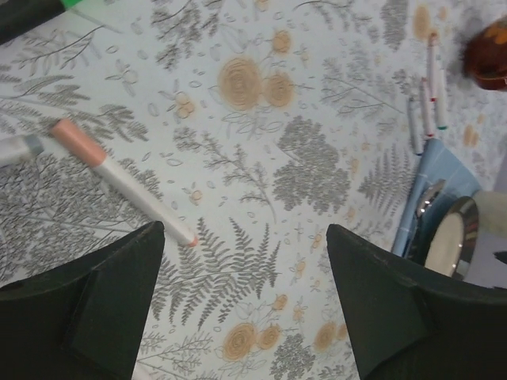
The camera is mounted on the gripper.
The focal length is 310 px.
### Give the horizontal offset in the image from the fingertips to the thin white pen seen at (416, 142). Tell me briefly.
It comes to 23.7 cm right.

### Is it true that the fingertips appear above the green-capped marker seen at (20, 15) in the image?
No.

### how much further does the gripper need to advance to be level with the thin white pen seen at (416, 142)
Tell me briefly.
The thin white pen seen at (416, 142): 25.2 cm.

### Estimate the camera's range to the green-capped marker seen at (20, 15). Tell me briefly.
14.6 cm.

